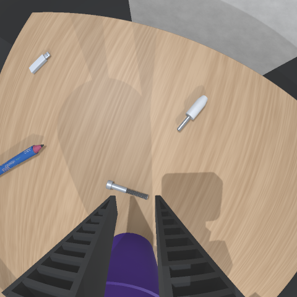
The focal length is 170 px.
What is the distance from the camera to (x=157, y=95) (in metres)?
0.170

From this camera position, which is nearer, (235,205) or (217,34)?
(235,205)

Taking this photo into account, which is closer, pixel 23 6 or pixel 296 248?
pixel 296 248

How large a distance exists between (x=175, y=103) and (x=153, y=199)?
0.334 feet

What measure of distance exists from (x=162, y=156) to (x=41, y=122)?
0.144 metres

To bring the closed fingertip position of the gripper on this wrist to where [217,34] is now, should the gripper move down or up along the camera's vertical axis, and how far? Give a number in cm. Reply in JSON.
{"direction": "up", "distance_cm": 46.1}

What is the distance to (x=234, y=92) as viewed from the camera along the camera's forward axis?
0.554ft

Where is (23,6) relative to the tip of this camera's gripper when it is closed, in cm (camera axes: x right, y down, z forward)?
(-111.0, -132.4, 75.6)

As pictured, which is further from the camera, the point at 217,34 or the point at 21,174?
the point at 217,34

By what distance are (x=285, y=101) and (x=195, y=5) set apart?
0.454m

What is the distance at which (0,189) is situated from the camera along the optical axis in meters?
0.177

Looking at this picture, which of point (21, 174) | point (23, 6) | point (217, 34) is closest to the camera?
point (21, 174)

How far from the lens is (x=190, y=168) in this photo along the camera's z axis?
17.4 centimetres

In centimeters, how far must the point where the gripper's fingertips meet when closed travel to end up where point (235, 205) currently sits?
12.5

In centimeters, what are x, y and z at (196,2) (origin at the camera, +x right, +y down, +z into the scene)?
(15.0, -45.0, 38.2)

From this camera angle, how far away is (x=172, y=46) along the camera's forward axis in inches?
6.55

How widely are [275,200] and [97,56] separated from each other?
0.281m

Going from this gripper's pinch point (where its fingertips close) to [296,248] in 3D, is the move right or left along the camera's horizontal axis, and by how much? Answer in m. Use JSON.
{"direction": "right", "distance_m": 0.263}

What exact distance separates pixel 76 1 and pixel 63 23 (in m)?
1.272

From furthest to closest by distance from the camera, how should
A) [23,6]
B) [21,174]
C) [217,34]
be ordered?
1. [23,6]
2. [217,34]
3. [21,174]

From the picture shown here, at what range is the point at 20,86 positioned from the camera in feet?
0.556

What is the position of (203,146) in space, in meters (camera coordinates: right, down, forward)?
(0.057, -0.002, 0.172)

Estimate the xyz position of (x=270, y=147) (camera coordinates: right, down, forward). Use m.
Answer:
(0.146, -0.001, 0.172)

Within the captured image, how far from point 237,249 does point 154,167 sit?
0.160 meters

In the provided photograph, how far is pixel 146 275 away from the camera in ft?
0.350

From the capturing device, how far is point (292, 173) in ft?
0.569

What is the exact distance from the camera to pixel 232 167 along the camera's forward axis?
0.568ft
